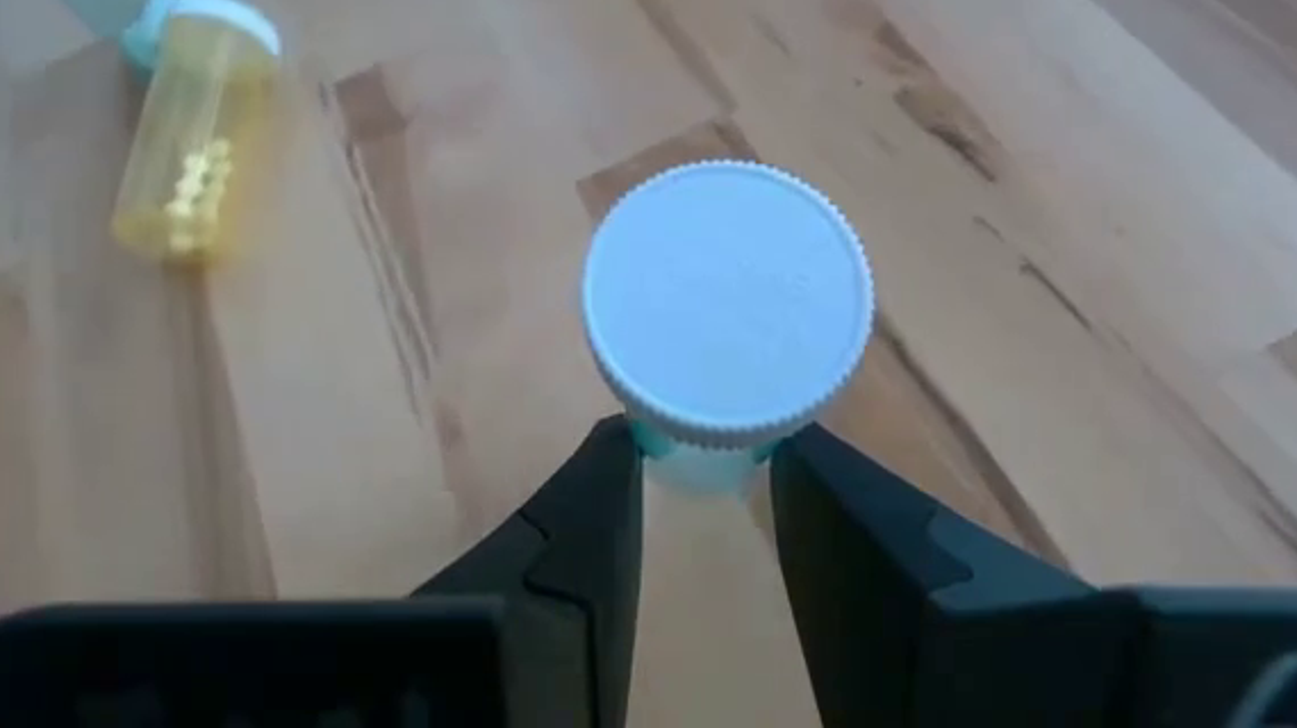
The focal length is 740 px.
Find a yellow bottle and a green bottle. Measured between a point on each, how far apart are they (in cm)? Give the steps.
Yellow bottle: at (189, 126), depth ≈ 18.2 cm
Green bottle: at (729, 301), depth ≈ 6.7 cm
Difference across the image ≈ 12.9 cm
Depth difference = 18.2 − 6.7 = 11.5 cm
Distance = √(difference across the image² + depth difference²) = √(12.9² + 11.5²) = 17.3 cm
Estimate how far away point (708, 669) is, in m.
0.13
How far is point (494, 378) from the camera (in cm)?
15.6
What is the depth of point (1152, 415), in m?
0.13
